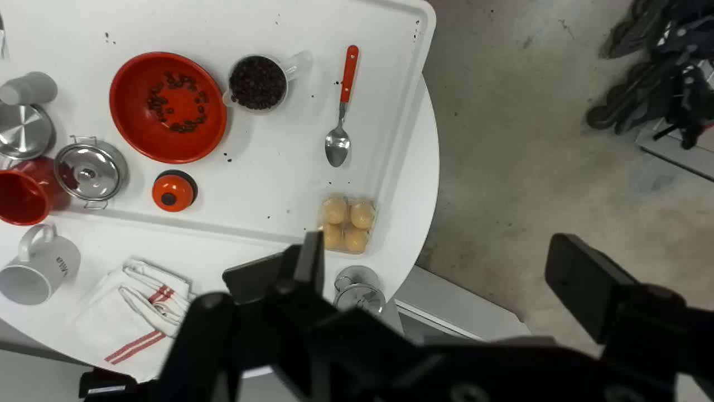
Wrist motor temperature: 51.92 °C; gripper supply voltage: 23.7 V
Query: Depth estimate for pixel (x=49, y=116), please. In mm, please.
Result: Along the camera's viewing axis, pixel (x=49, y=116) is 644 millimeters out.
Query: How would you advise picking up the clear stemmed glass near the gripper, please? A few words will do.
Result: Gently, with a light grip
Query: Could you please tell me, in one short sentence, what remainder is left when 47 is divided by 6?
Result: The remainder is 5.
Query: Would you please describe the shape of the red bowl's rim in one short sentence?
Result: The red bowl's rim is round.
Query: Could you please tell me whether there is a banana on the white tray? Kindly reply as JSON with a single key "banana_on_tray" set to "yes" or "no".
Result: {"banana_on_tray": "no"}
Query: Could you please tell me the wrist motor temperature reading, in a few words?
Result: 51.92 °C
